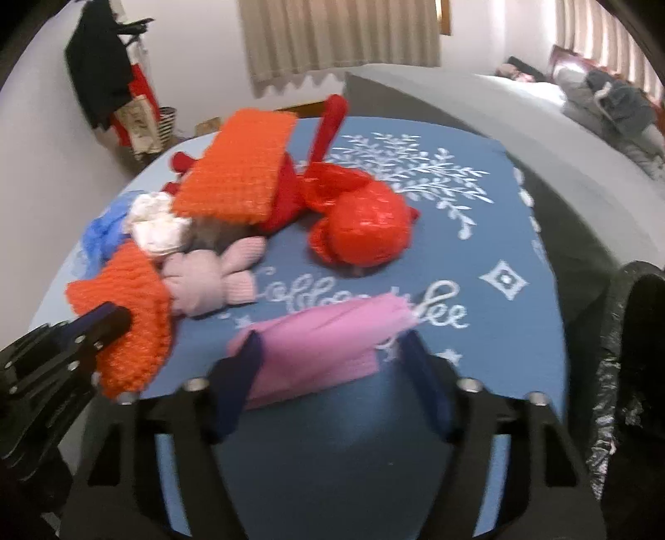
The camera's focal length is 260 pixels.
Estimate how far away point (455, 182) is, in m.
0.206
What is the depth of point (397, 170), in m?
0.223
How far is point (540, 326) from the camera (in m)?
0.113
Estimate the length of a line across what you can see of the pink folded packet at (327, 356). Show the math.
True span ≈ 3.9 cm
Opposite edges: (313, 307), (336, 385)
Span in the image = √((336 − 313)² + (385 − 307)²) = 81 px
